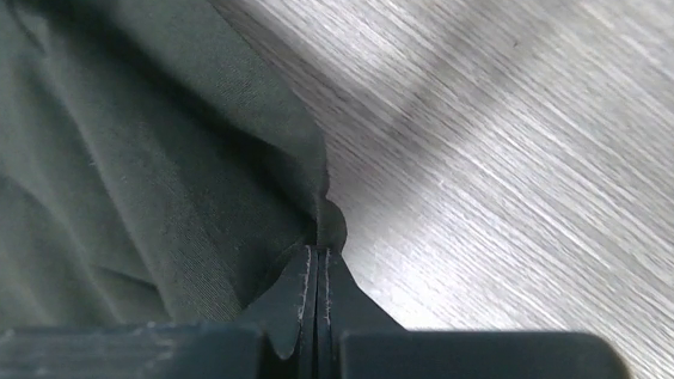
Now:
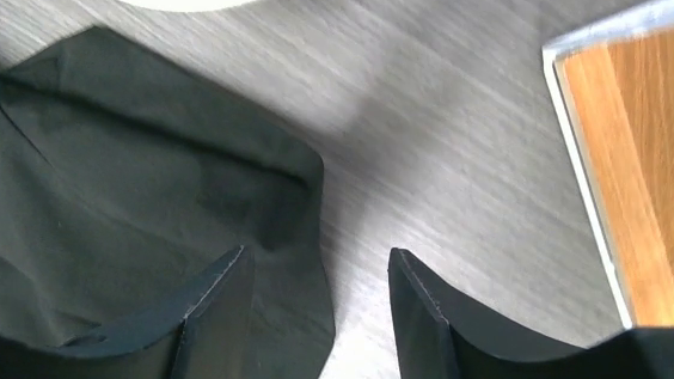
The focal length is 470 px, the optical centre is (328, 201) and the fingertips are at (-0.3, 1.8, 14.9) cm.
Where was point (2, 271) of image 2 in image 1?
[34, 211]
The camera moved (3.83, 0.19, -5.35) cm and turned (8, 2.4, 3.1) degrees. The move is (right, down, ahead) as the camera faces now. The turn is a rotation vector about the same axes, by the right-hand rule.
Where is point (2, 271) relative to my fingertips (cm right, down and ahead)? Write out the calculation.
Match in image 1: (34, 211)
Lens distortion: small
Corrected for the turn = (34, 211) rotated by (-8, -2.4, -3.1) degrees = (4, 296)
Parallax in y = 296 − 271 = 25 px
Pixels from centre = 296 − 201 = 95 px
Depth = (focal length × move down − pixels from centre × move ahead) ÷ parallax = (470 × 0.19 − 95 × (-5.35)) ÷ 25 = (89.3 − (-508.25)) ÷ 25 = 597.55 ÷ 25 = 23.9 cm
Right of the camera ≈ -16.8 cm
Down from the camera ≈ 3.6 cm
Offset = (right, down, depth) − fingertips = (-16.8, 3.6, 23.9) − (-0.3, 1.8, 14.9) = (-16.5, 1.8, 9.0) cm
Between the fingers? no
